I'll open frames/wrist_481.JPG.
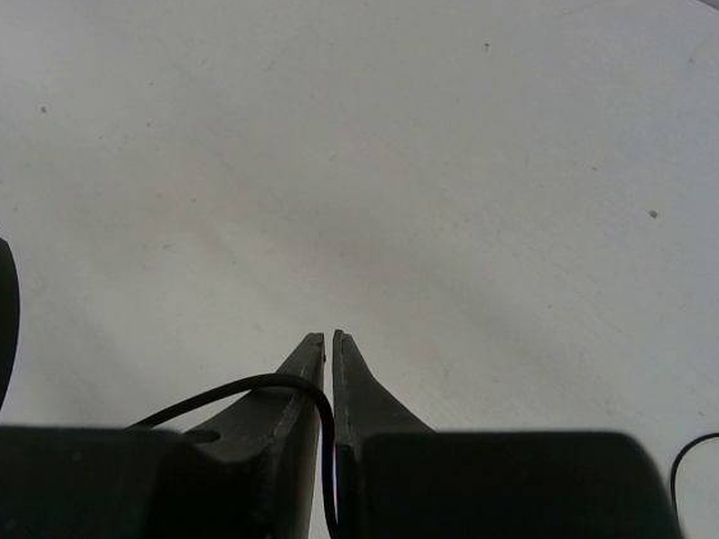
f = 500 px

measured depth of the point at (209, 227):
398 mm
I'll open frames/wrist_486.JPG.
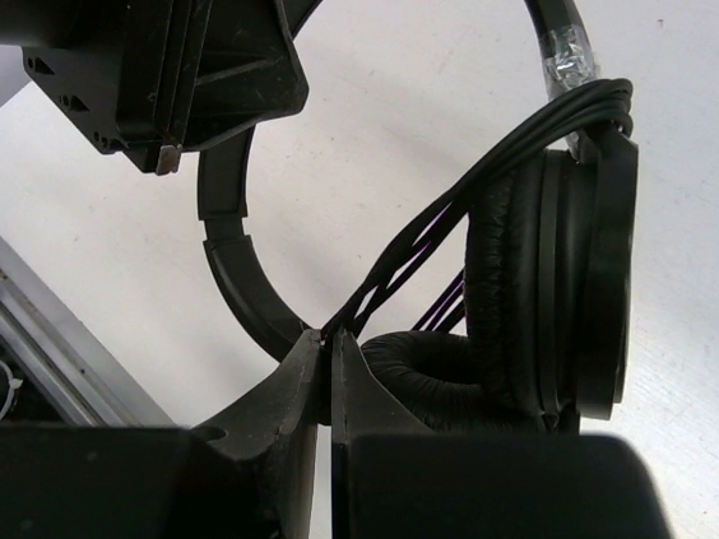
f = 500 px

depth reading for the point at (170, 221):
446 mm
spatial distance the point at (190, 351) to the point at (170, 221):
126 mm
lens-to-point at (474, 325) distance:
128 mm
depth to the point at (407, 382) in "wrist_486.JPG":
136 mm
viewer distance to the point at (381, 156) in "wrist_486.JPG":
440 mm
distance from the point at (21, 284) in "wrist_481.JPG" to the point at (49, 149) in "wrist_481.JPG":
130 mm
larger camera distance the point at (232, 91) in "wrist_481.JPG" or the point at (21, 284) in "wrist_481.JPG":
the point at (232, 91) in "wrist_481.JPG"
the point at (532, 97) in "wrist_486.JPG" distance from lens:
443 mm
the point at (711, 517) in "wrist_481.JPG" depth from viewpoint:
298 mm
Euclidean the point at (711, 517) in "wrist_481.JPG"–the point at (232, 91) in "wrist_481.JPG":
479 mm
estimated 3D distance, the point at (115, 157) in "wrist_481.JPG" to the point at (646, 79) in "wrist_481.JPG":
463 mm
